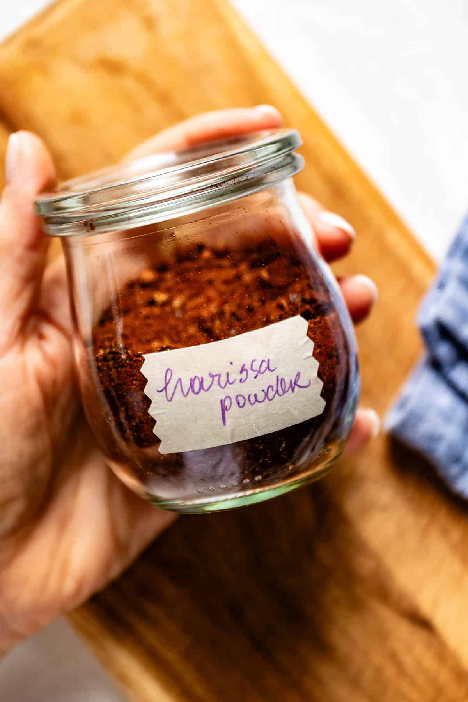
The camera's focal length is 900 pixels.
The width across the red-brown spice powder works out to 0.068 metres.
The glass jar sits 0.213 metres from the camera.
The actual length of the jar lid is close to 0.065 metres.
